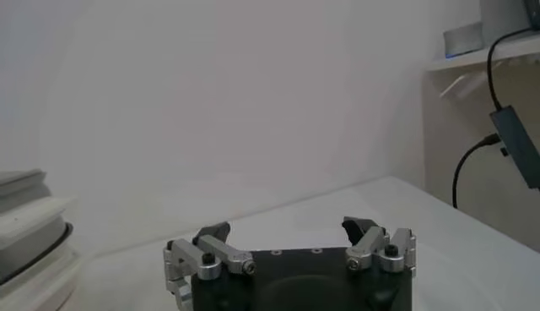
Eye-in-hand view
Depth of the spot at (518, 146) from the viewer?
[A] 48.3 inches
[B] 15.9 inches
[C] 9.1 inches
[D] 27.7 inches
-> B
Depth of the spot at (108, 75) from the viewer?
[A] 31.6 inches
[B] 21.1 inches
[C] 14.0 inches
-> B
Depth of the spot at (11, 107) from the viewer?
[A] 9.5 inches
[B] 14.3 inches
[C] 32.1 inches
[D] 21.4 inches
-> D
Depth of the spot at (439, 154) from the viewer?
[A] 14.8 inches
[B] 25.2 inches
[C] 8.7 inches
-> B
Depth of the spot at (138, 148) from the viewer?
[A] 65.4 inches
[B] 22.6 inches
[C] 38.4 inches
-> B
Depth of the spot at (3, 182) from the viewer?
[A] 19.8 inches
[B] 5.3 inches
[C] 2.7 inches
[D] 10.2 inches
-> D
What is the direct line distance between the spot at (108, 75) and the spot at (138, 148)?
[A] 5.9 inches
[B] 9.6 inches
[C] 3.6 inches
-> A
